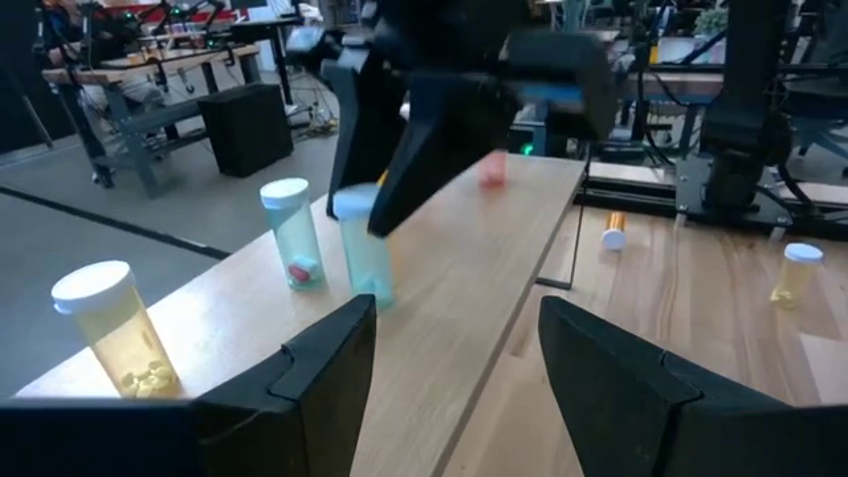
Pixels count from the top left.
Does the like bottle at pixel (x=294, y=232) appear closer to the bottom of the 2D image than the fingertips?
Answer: Nope
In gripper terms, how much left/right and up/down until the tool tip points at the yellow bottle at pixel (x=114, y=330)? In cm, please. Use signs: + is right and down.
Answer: [-13.5, +3.6]
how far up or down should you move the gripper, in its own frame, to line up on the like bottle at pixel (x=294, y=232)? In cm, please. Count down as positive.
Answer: +2.3
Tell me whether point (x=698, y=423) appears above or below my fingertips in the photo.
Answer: Below
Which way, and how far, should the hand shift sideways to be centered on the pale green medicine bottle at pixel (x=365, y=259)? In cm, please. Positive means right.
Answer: -4.3
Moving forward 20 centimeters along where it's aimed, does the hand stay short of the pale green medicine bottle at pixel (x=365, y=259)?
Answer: Nope
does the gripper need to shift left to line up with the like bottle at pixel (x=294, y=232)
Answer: Yep
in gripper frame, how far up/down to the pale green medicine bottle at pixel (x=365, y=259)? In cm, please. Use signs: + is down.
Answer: +3.1
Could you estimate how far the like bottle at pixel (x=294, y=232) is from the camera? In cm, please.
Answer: 24.4
